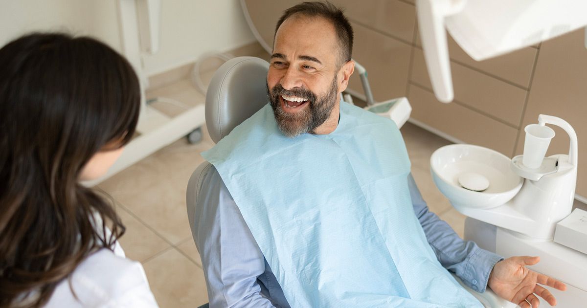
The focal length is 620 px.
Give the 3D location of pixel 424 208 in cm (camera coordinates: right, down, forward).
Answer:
(38, 16, 179)

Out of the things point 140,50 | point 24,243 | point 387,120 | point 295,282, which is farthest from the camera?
point 140,50

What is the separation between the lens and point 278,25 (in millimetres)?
1622

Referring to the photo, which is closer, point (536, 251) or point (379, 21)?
point (536, 251)

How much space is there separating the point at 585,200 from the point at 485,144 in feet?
1.60

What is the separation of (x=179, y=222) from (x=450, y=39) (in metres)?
1.38

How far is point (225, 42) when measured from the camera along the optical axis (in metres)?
3.88

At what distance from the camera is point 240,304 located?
4.51 ft

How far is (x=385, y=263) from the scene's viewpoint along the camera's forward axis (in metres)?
1.54

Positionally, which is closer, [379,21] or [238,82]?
[238,82]

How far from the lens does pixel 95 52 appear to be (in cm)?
92

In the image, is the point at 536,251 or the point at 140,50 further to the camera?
the point at 140,50

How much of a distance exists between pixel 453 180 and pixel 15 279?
110cm

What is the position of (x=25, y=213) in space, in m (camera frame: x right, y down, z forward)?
(-0.39, 0.09, 0.91)

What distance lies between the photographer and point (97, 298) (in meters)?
0.93

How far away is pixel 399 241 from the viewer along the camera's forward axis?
158 cm

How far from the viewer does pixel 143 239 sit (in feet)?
8.29

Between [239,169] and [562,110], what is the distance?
5.21 feet

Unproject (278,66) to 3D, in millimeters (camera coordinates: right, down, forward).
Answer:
(-38, -223, 1575)

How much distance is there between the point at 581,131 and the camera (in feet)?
8.04

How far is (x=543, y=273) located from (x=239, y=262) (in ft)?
2.54

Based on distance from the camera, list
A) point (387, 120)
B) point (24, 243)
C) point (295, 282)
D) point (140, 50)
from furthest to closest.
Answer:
point (140, 50), point (387, 120), point (295, 282), point (24, 243)

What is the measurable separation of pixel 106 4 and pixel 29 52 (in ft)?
7.83
